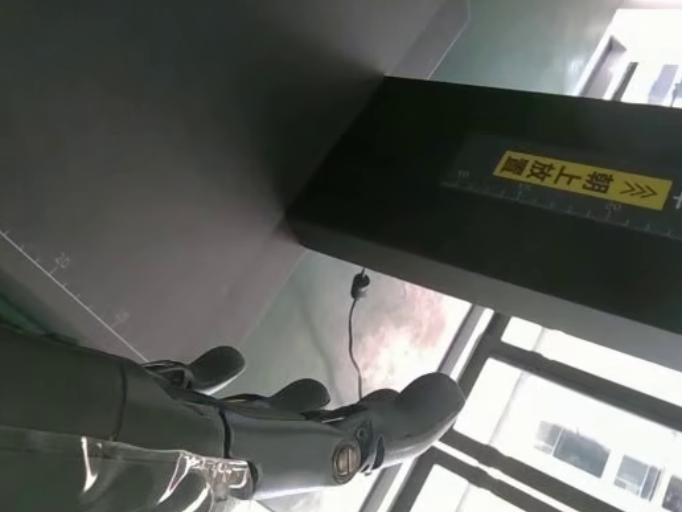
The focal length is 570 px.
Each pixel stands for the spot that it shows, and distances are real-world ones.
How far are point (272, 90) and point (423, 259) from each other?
0.138 m

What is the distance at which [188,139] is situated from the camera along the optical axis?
0.303m

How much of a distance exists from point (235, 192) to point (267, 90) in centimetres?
6.5

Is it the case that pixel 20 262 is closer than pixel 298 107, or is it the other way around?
pixel 20 262

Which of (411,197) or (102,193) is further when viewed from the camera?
(411,197)

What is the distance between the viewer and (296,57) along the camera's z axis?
14.08 inches

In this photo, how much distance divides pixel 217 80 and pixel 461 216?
0.163m

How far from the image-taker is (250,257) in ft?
1.225

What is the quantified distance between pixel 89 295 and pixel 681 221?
0.303m

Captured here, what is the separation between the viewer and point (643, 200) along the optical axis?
31.5 cm

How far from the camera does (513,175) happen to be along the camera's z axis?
0.352 metres

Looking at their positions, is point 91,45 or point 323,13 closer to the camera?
point 91,45

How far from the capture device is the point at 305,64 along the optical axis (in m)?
0.367

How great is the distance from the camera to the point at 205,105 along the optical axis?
30.6 cm

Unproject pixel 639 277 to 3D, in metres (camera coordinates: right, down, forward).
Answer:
(0.148, 0.010, 0.291)

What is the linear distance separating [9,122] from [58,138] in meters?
0.022

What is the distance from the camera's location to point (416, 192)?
14.47 inches

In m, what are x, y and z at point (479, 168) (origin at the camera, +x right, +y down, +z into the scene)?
(0.086, -0.055, 0.362)

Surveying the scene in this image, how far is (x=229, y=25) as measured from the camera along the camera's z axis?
0.305m

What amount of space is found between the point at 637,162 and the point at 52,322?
1.063 ft

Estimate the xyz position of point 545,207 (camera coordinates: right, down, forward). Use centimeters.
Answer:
(11.6, -2.8, 33.2)
